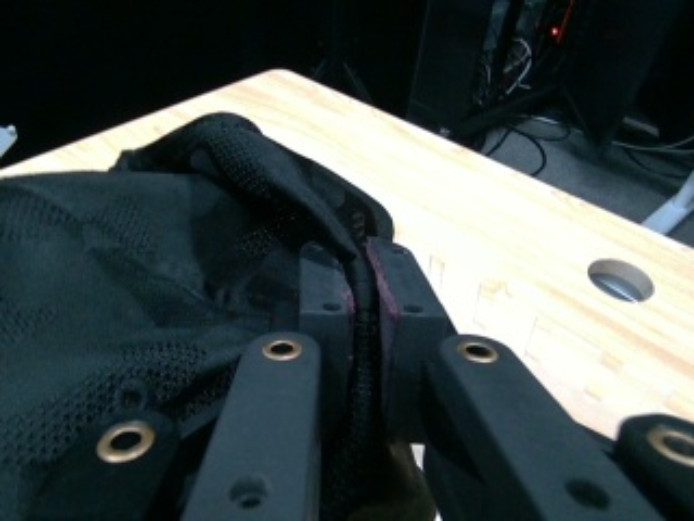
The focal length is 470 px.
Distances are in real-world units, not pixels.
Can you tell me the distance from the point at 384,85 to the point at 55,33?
2.955 ft

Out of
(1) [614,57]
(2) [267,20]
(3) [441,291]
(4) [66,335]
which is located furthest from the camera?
(1) [614,57]

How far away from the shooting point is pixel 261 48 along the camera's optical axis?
1.341 metres

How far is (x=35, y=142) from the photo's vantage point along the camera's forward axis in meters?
1.013

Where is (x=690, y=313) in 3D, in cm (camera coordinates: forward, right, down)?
(38.0, 26.4, 4.1)

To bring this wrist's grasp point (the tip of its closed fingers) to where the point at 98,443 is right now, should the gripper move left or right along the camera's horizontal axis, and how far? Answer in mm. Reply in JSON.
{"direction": "left", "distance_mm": 29}

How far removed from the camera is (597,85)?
62.88 inches

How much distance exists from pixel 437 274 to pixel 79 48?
3.345ft

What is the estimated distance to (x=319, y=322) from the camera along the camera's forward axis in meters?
0.081

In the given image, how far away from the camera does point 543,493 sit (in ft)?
0.160

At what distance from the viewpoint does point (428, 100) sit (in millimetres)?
1551

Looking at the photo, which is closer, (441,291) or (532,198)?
(441,291)

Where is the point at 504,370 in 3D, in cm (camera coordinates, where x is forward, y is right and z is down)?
(6.9, 2.2, 1.6)

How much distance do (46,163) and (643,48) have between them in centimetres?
154.6

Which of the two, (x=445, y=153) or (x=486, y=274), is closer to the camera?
(x=486, y=274)

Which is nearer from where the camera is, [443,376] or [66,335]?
[443,376]

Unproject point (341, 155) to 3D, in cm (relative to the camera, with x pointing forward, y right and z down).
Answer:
(53.0, -0.7, -11.9)

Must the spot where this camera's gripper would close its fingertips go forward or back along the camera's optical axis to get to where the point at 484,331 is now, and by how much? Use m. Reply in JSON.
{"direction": "forward", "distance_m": 0.246}

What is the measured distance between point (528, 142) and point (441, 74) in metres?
0.472

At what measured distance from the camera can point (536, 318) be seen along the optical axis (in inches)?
14.54

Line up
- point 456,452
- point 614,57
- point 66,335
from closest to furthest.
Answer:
point 456,452
point 66,335
point 614,57

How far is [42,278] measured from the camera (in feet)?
0.335

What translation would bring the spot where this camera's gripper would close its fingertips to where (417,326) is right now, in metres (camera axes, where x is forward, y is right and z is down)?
(-0.030, 0.012, 0.008)

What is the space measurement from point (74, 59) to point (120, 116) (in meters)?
0.165

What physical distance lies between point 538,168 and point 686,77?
597 mm

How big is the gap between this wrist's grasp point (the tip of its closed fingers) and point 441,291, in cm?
28.5

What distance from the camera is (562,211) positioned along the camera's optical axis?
1.532ft
